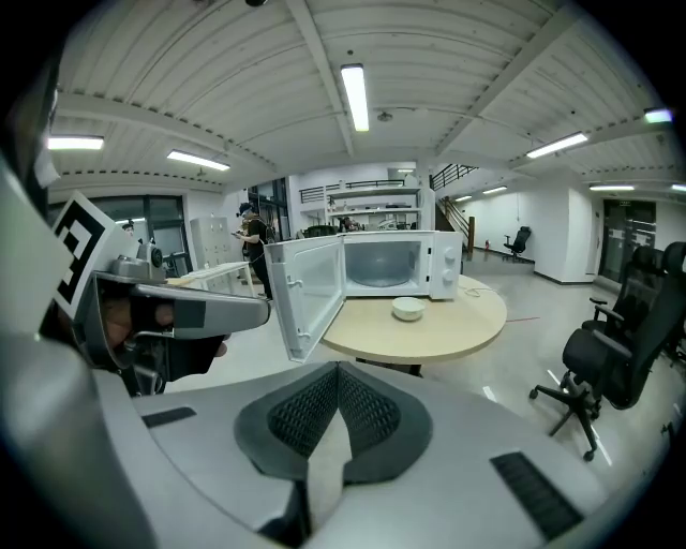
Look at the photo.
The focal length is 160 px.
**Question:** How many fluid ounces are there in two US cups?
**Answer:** Two US cups hold 16 US fluid ounces.

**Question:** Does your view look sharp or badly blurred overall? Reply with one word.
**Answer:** Sharp

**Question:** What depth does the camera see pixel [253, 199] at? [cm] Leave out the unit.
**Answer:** 471

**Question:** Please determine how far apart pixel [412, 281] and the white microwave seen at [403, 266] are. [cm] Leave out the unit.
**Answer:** 19

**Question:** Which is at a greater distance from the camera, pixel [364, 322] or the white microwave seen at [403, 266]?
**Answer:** white microwave seen at [403, 266]

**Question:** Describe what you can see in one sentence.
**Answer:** A white microwave with its door open stands on a round wooden table beside a small pale bowl, in a bright room with black office chairs and a person standing in the background.

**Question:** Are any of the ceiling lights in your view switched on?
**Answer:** Yes, several are on.

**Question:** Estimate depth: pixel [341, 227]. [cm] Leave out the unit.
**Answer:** 352

